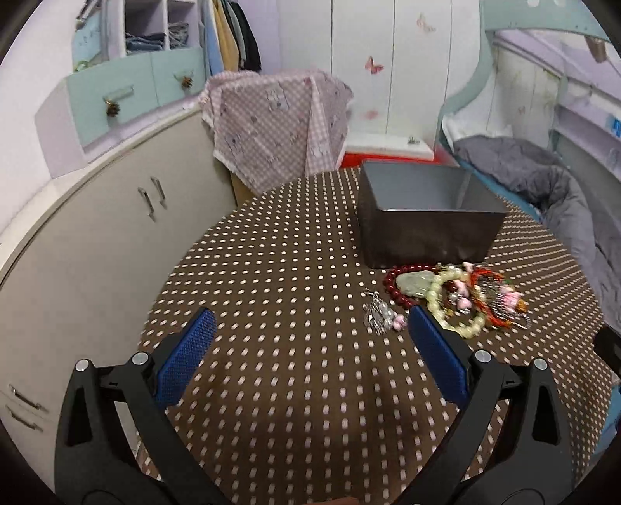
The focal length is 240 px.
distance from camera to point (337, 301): 7.6 inches.
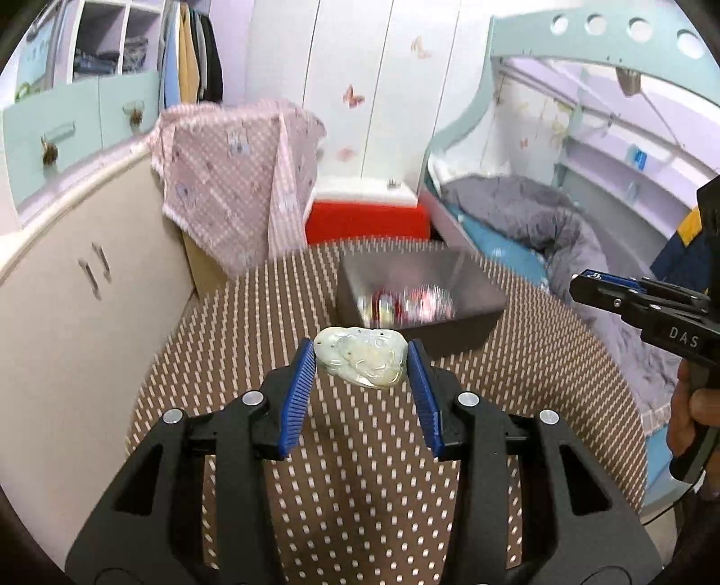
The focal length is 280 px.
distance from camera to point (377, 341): 4.7 inches.
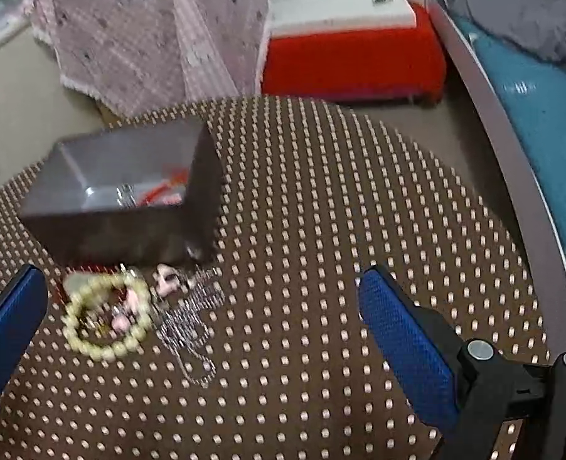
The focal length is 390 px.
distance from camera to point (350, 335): 9.0 inches.
